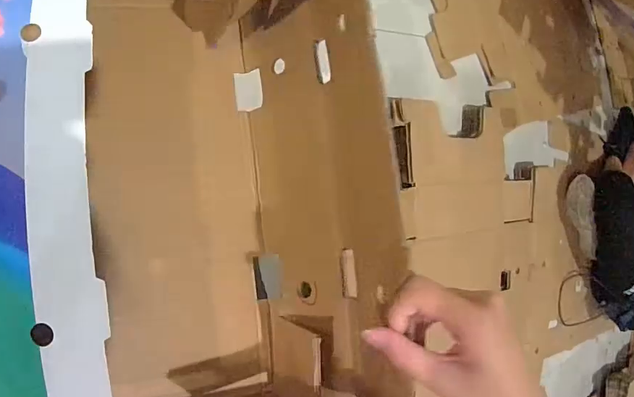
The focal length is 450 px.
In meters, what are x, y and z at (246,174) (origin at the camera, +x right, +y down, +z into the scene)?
(-0.064, -0.022, 0.399)

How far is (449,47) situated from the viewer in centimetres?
81.2

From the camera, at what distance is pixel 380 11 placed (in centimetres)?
72.6

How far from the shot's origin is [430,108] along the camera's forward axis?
2.363ft

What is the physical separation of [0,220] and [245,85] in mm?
256

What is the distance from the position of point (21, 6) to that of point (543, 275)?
3.520 feet

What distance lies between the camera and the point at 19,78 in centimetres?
23.1

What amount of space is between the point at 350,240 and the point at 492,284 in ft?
1.870

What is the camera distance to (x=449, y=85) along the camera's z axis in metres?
0.803

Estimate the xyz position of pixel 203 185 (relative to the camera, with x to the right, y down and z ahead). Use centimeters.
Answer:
(-9.9, -1.1, 38.0)

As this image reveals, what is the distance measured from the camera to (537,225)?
2.994 ft

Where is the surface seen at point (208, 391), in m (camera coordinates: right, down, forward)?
(-0.090, 0.168, 0.351)

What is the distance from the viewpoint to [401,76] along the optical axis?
73.2 centimetres

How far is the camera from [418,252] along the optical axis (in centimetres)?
70.6

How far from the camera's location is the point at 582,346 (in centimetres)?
118.7
